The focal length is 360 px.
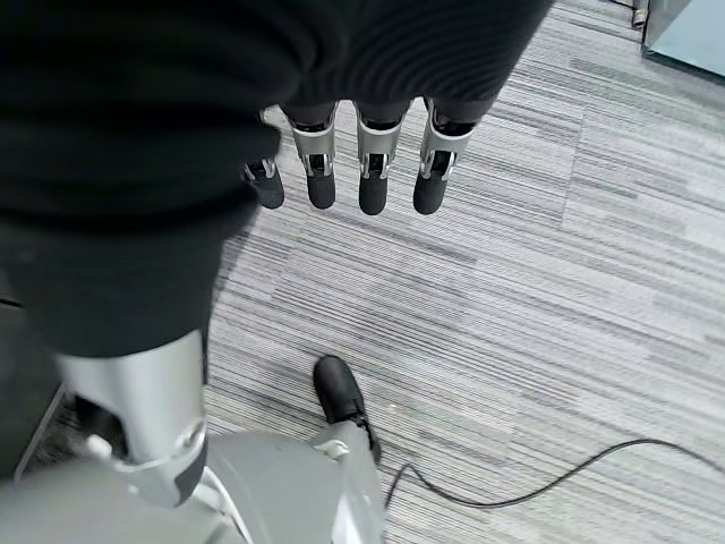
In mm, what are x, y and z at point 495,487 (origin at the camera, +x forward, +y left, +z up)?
(547, -231, -304)

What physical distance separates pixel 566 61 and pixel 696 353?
0.62 meters

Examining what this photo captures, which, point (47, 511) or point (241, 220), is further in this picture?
point (47, 511)

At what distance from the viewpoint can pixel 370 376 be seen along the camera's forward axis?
590 mm

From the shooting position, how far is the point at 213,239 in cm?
6.1

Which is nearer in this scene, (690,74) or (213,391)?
(213,391)

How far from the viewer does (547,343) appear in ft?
1.97

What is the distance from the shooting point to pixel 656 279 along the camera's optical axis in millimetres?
625

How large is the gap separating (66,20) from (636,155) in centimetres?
90.8

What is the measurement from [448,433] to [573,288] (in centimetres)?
33.4

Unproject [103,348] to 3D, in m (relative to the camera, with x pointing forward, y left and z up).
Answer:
(0.061, 0.041, -0.010)

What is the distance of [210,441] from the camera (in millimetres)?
184

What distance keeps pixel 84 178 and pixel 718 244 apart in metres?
0.93

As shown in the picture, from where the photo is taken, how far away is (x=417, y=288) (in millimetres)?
627

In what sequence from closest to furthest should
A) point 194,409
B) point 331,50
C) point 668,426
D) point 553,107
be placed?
point 331,50 → point 194,409 → point 668,426 → point 553,107

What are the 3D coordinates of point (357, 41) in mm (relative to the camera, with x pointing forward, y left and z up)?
(63, -2, 44)

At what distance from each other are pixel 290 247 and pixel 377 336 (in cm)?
22.5

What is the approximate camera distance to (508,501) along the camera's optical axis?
542 mm

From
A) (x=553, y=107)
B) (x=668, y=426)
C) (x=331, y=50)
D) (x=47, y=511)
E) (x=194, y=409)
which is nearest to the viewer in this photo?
(x=331, y=50)

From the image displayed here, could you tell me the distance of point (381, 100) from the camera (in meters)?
0.08

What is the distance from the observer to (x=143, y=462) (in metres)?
0.08

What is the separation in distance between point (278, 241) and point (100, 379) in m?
0.60

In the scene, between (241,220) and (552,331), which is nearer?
(241,220)
